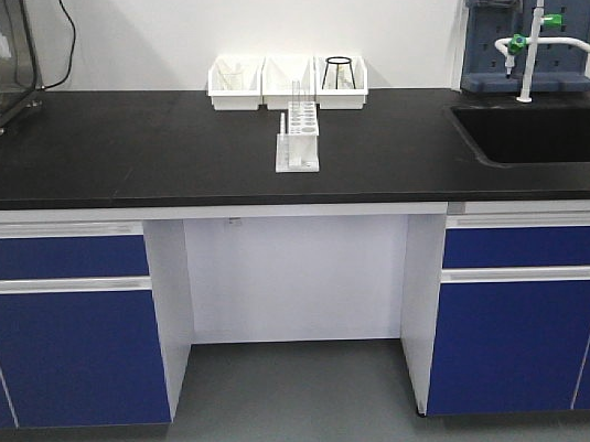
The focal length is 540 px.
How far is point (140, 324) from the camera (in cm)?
131.8
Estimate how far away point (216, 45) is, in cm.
174.5
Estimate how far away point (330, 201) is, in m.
1.16
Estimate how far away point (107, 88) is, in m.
1.80
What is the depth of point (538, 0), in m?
1.62
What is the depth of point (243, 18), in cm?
170.6
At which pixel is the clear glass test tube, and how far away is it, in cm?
(299, 85), 178.4 cm
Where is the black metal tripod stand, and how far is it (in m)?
(336, 61), 1.744 m
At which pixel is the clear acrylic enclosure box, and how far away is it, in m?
(2, 81), 1.742 m
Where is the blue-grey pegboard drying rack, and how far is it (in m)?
(499, 41), 1.700 m
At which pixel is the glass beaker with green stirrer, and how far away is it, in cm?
(226, 81), 172.2 cm
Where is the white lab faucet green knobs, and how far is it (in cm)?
(508, 46), 144.5 cm
